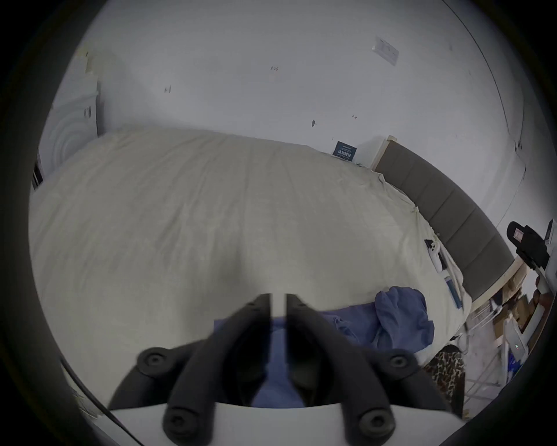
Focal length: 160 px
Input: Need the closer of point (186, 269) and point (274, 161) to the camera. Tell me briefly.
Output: Point (186, 269) is nearer.
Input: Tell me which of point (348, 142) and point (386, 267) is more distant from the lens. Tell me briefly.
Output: Point (348, 142), it's more distant.
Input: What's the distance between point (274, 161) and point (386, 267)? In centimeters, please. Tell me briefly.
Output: 56.2 cm
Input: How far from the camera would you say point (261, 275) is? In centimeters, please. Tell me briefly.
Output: The depth is 27.1 cm.
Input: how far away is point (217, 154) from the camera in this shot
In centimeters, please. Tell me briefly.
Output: 56.2 cm or so.
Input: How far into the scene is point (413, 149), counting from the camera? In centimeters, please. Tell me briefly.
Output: Approximately 107.3 cm.
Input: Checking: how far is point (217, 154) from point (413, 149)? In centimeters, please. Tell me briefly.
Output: Somewhere around 161.5 cm.
